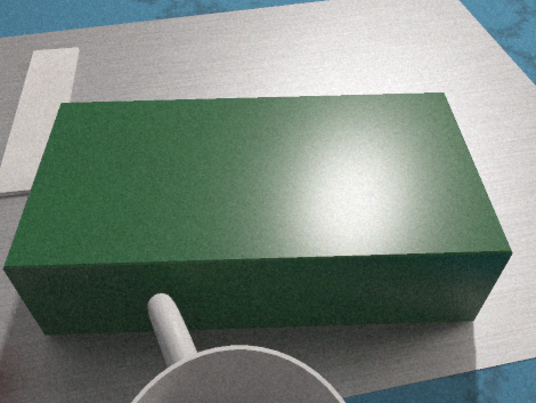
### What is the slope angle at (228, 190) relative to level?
Approx. 0 deg

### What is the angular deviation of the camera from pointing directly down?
Approx. 40 deg

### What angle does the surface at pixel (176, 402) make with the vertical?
Approx. 3 deg

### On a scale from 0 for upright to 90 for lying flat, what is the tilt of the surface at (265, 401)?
Approx. 3 deg

